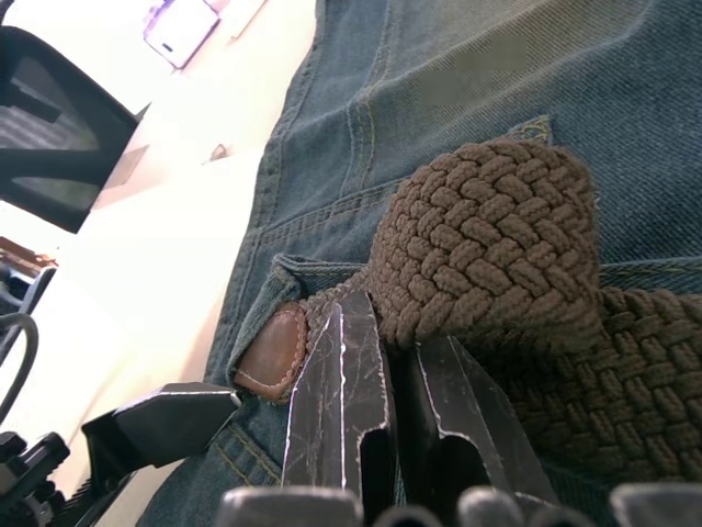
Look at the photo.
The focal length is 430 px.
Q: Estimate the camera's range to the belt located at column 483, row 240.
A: 7.0 centimeters.
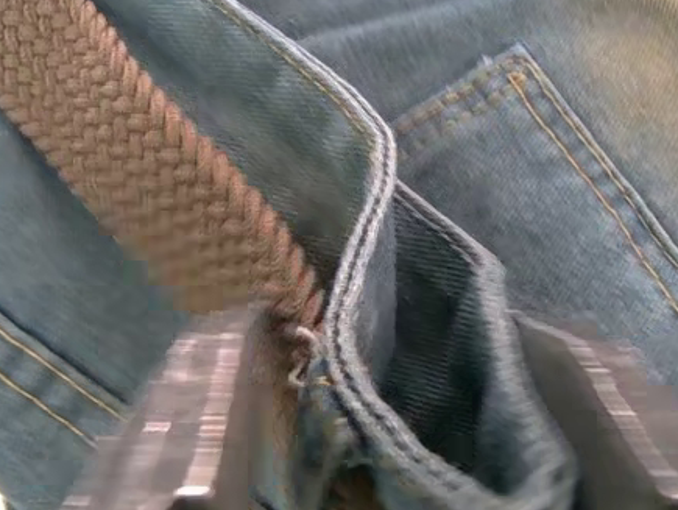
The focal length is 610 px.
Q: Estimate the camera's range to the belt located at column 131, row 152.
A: 10.9 centimeters.
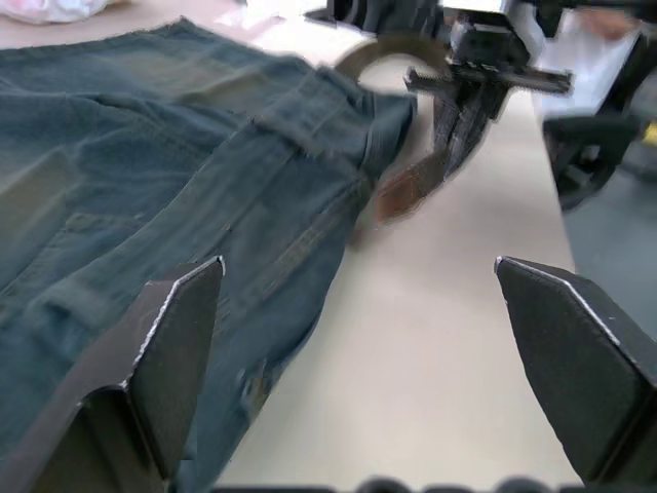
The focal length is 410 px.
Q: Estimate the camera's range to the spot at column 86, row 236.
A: 23.9 centimeters.
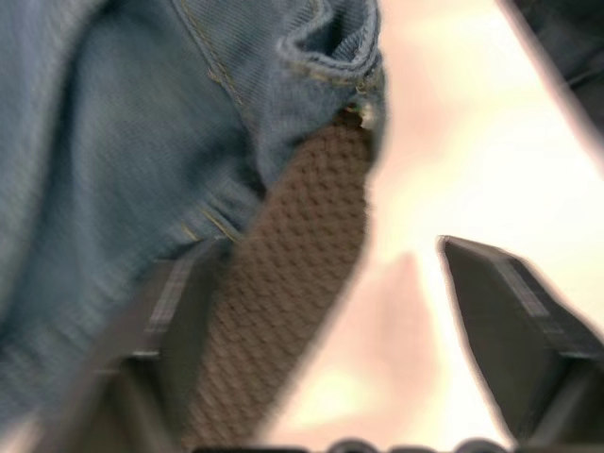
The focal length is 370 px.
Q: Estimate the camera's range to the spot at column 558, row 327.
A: 6.3 centimeters.
